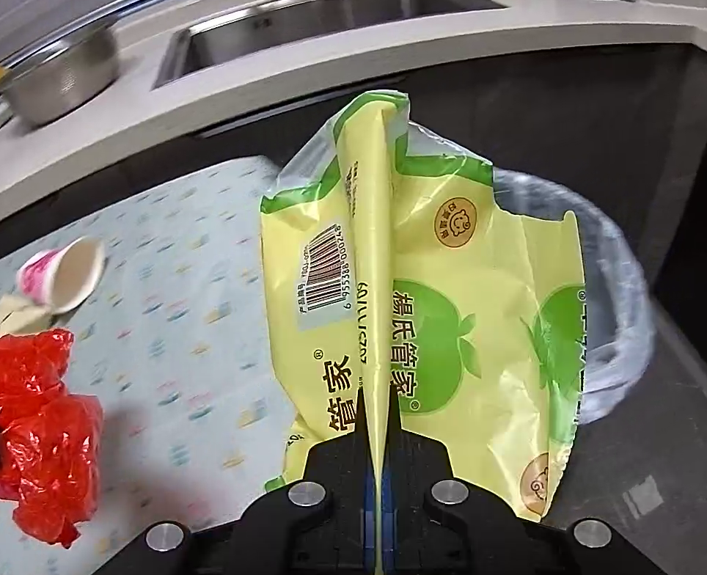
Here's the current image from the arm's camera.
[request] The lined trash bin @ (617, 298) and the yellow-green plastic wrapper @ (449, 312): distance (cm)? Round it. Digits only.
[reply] 24
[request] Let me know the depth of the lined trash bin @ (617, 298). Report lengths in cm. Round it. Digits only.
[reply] 31
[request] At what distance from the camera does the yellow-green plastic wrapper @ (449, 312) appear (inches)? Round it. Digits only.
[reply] 6
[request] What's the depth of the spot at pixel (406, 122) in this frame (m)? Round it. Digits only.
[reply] 0.14
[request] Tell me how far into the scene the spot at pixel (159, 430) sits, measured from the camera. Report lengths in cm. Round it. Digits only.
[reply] 28
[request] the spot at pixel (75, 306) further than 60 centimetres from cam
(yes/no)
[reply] no
